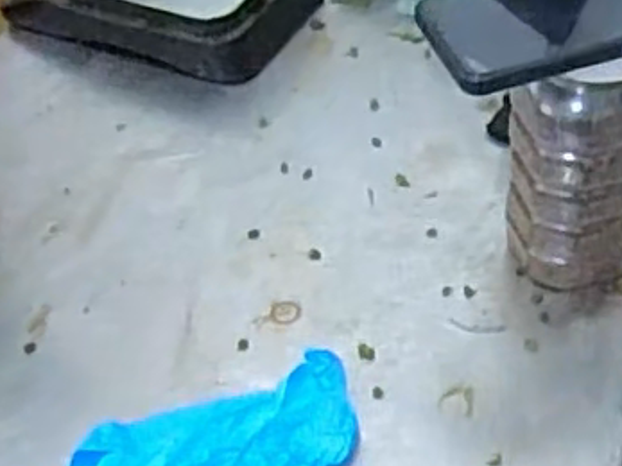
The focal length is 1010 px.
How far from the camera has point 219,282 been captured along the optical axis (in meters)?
0.62

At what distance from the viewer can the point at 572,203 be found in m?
0.55

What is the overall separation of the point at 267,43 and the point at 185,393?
0.33 m

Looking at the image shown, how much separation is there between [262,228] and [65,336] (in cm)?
13.8

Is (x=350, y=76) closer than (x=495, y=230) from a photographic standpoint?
No

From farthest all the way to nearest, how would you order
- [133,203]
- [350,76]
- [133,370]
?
1. [350,76]
2. [133,203]
3. [133,370]

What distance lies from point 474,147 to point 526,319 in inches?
6.11

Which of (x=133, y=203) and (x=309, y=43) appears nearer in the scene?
(x=133, y=203)

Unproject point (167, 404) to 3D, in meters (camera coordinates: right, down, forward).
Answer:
(-0.078, 0.095, 0.564)

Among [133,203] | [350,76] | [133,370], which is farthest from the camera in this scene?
[350,76]

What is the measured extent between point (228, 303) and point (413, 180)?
0.15 meters

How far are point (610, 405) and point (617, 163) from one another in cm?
13.0

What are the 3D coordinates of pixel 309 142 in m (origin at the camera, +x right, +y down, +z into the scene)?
(0.000, -0.063, 0.714)

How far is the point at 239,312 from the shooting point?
0.60 metres

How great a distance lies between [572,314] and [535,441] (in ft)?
0.31

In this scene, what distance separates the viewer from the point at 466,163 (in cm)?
67.5

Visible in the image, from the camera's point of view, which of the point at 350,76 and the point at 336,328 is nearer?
the point at 336,328

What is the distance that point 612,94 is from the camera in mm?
516

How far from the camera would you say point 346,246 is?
0.64 m

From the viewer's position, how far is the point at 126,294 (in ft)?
2.04

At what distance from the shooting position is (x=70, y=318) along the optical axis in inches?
24.31

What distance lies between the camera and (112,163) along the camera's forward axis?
720mm

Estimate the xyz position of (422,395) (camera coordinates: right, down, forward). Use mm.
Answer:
(61, 89, 544)
